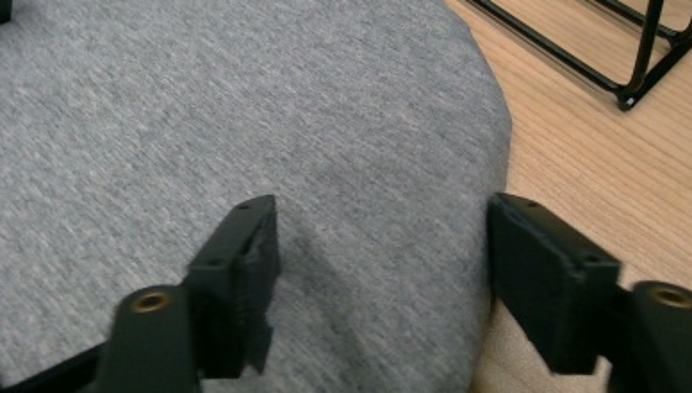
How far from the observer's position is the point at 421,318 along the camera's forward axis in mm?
84

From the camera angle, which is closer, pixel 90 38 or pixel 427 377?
pixel 427 377

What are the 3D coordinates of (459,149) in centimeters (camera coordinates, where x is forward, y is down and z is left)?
(10.2, -1.2, -3.0)

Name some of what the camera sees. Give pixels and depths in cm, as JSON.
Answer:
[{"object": "beanie", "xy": [195, 117], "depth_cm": 12.6}]

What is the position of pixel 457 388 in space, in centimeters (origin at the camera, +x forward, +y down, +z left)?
(8.0, 4.0, -2.3)

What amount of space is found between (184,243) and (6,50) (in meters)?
0.114

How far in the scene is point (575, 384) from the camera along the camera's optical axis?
3.70 inches

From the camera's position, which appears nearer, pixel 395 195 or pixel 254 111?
pixel 395 195

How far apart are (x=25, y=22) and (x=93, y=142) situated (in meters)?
0.078

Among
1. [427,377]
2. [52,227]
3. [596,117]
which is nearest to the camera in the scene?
[427,377]

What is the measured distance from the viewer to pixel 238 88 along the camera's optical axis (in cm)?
13.1

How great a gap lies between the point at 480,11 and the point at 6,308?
171mm

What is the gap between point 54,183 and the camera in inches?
4.12

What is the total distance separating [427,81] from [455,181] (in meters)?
0.035

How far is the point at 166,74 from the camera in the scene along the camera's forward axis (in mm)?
135

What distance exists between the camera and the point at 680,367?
0.047 metres

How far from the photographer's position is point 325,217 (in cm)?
9.8

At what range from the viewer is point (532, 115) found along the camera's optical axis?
4.96 inches
